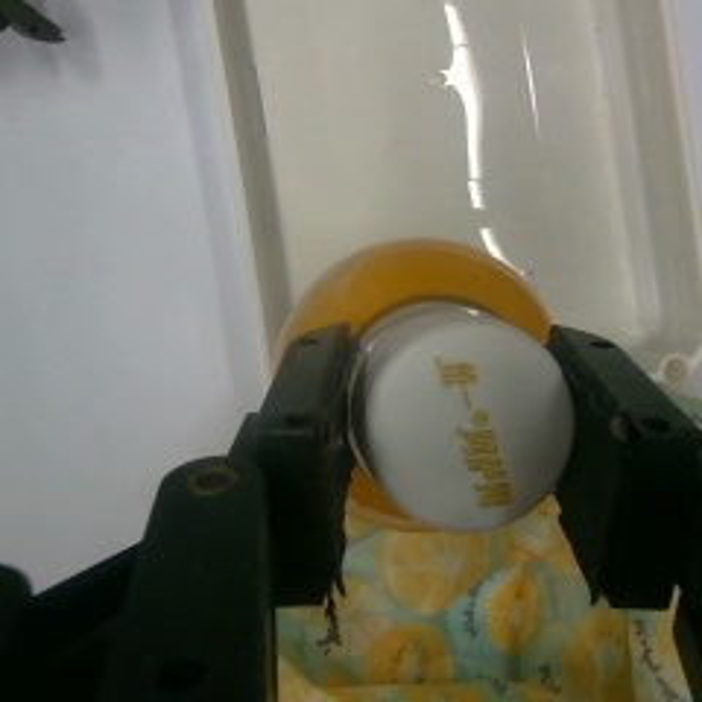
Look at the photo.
| which nearer the white cap or the white tray located at column 469, row 124 | white cap |
| the cloth located at column 469, row 621 range from camera (mm) | 314 |
